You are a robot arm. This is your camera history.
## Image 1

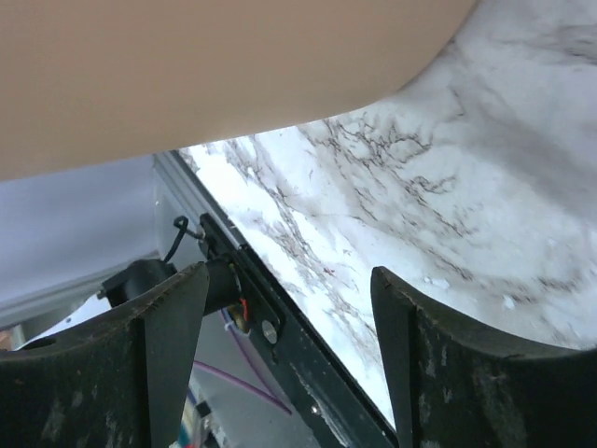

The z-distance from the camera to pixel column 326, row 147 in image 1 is 11 in.
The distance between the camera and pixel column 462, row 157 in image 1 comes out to 8 in.
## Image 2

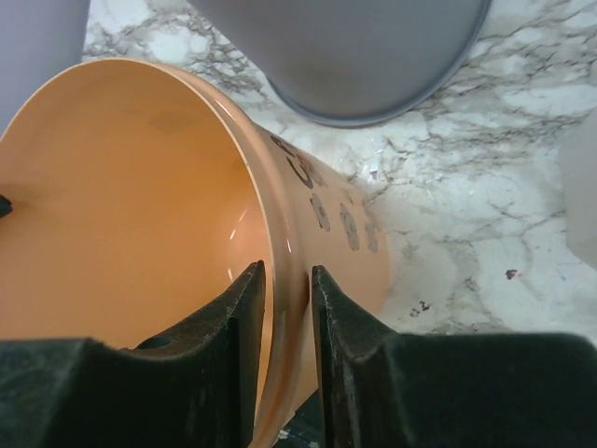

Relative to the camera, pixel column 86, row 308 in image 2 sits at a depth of 11 in.
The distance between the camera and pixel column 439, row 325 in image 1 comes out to 3 in.
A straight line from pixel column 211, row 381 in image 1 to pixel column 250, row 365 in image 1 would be 10 in long.
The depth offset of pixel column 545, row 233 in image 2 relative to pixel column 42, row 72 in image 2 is -11 in.
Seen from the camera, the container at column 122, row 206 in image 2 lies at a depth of 11 in.
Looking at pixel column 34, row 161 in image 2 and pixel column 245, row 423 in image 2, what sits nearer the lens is pixel column 245, row 423 in image 2.
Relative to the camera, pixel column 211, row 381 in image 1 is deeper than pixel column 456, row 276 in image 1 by 20 in.
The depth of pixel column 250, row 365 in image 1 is 21 in.
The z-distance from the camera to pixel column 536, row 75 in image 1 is 6 in.
